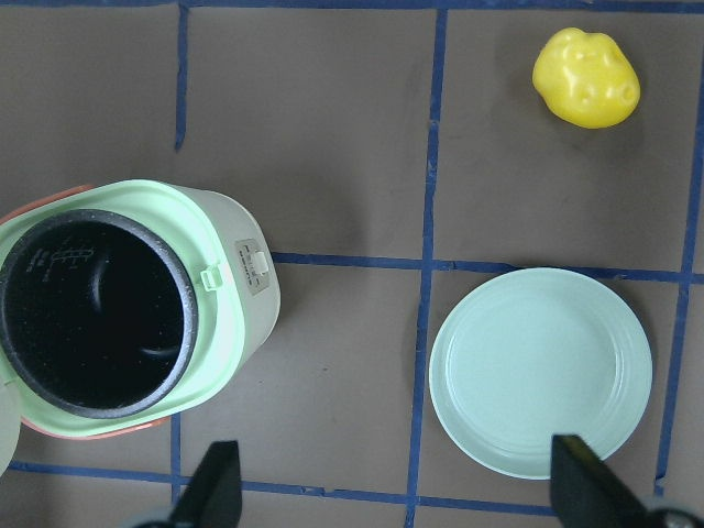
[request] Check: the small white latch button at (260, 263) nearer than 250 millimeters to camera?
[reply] no
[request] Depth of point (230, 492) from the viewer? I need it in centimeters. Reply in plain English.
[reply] Point (230, 492) lies at roughly 13.6 centimeters from the camera.
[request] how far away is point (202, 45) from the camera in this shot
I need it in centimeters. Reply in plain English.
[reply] From the viewpoint of this photo, point (202, 45) is 48.9 centimeters away.
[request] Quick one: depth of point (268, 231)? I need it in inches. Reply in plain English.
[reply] Seen from the camera, point (268, 231) lies at a depth of 19.8 inches.
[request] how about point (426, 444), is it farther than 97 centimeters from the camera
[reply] no
